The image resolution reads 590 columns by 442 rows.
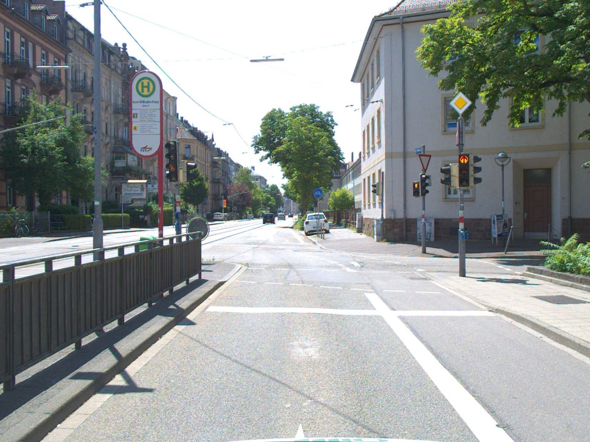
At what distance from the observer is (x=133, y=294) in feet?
26.3

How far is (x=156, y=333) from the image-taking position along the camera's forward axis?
7.27 meters

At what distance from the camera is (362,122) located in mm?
39829

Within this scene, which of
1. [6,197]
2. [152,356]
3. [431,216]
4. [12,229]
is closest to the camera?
[152,356]

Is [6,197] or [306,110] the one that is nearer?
[6,197]

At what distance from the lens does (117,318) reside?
733 centimetres

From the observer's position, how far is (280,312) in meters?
9.48

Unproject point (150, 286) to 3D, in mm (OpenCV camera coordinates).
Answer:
(-2144, 924, 8879)

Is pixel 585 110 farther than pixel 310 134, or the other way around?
pixel 310 134

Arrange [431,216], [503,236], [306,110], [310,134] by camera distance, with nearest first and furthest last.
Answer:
[503,236]
[431,216]
[310,134]
[306,110]

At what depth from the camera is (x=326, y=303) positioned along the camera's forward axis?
1053 centimetres

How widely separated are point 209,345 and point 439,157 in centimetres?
2270

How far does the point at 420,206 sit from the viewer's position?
2828cm

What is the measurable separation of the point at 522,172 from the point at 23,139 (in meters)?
31.7

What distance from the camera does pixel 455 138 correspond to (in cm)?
2765

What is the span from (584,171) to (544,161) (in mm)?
1734

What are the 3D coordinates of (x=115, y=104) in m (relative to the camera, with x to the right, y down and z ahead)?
(-21.12, -13.10, 70.62)

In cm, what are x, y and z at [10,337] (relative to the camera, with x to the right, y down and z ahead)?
(-221, 86, 469)

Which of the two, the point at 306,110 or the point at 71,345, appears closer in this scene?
the point at 71,345

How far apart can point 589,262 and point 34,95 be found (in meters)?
40.5

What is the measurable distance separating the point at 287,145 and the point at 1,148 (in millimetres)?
25245

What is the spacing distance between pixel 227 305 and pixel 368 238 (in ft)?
76.8

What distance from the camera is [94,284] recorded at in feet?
21.5
